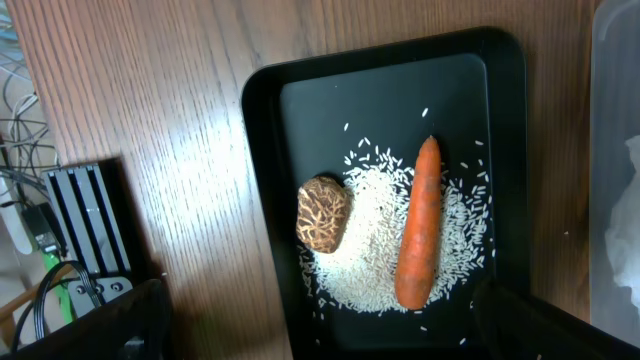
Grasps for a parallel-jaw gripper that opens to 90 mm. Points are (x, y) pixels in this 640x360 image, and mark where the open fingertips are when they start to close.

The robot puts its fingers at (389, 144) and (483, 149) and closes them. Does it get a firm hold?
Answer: No

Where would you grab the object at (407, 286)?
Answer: [[390, 218], [450, 226]]

